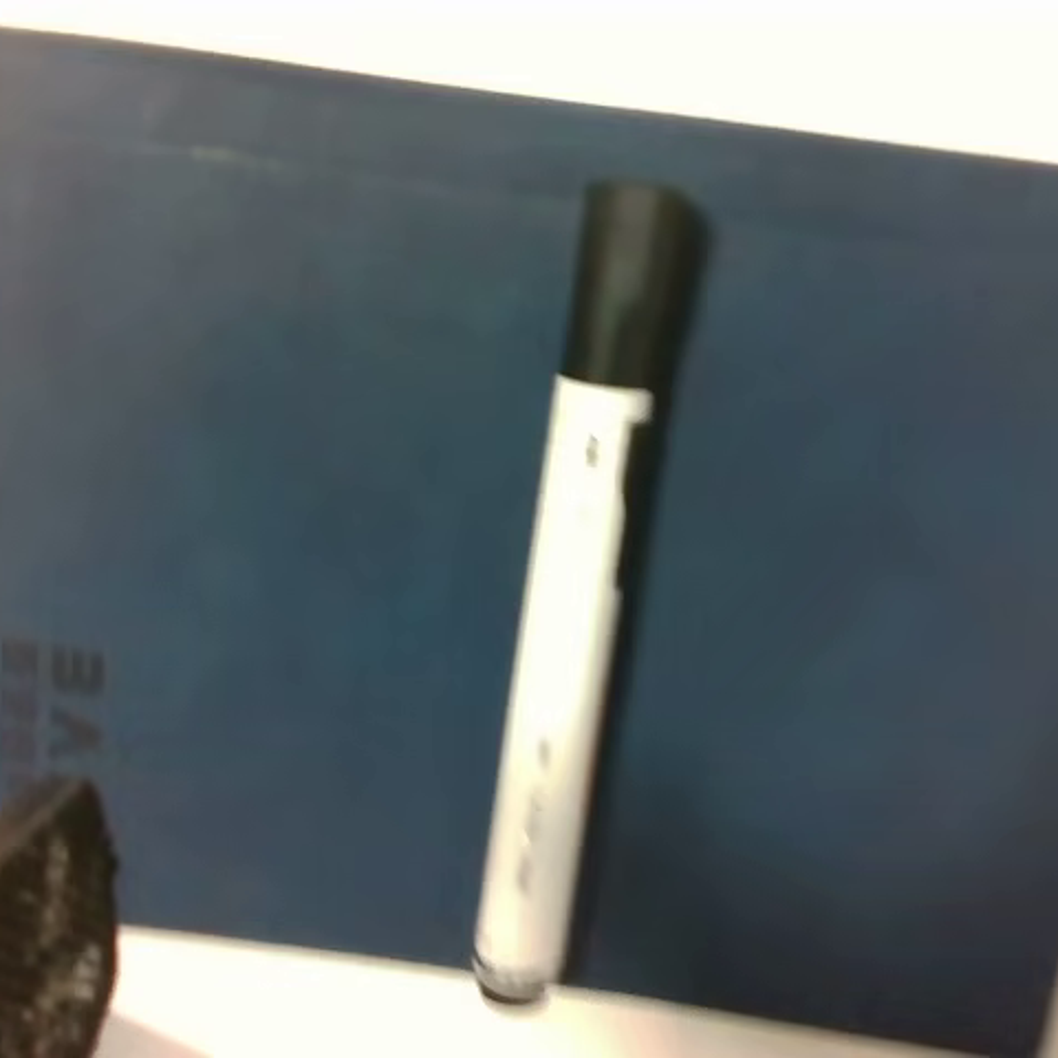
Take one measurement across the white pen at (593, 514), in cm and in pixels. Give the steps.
Real span ≈ 13.9 cm
Endpoints: (513, 1000), (649, 185)
Apparent span = √((649 − 513)² + (1000 − 185)²) = 826 px
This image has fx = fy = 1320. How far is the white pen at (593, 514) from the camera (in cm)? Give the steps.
Distance from the camera = focal length × real span / apparent span = 1320 × 13.9 / 826 = 22.2 cm
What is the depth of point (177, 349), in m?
0.225
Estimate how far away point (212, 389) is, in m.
0.226
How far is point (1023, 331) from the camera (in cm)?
21.2
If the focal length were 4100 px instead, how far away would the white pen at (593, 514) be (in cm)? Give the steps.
Distance from the camera = focal length × real span / apparent span = 4100 × 13.9 / 826 = 69.0 cm
